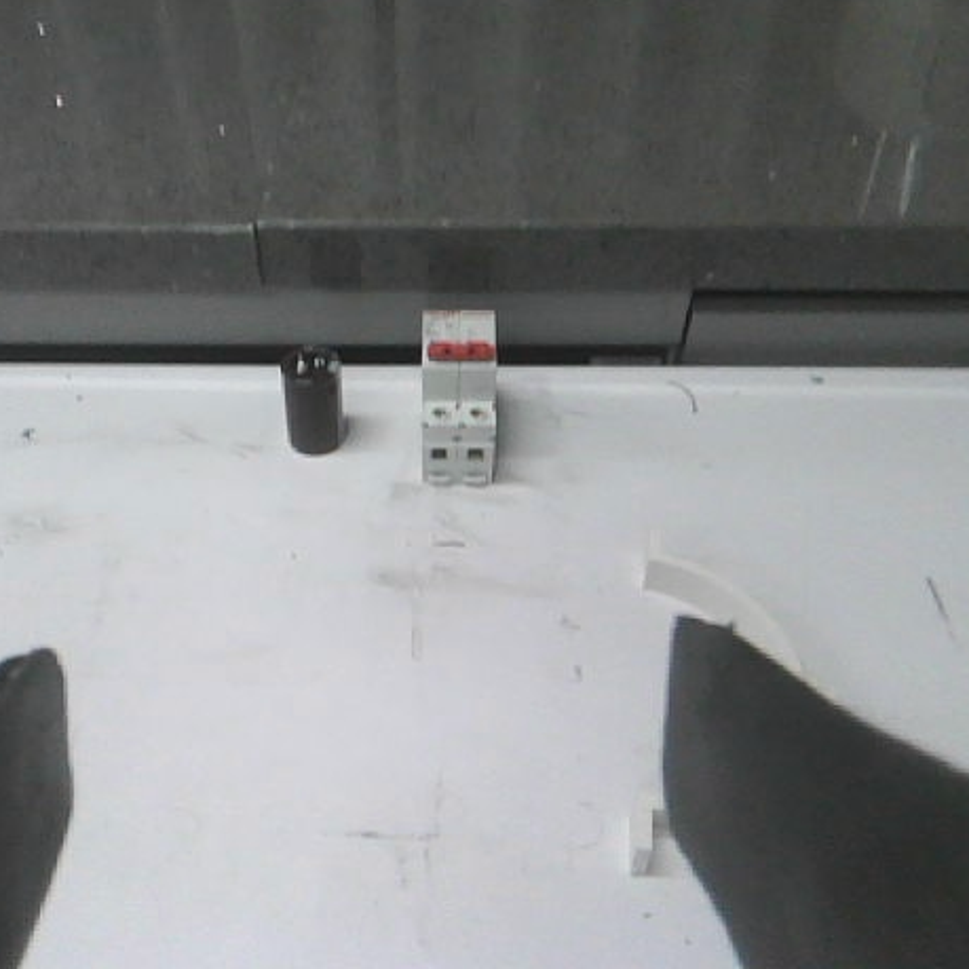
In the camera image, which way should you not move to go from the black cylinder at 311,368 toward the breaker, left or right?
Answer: left
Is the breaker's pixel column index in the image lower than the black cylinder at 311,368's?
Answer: no
